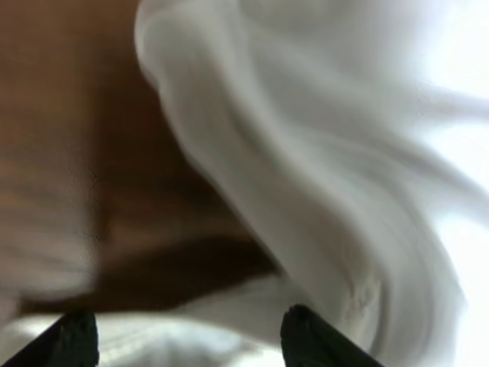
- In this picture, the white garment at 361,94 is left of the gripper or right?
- Right.
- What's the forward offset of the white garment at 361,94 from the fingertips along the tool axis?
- Approximately 0.047 m.
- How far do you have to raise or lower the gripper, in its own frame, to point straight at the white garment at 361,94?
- Up 0.047 m.
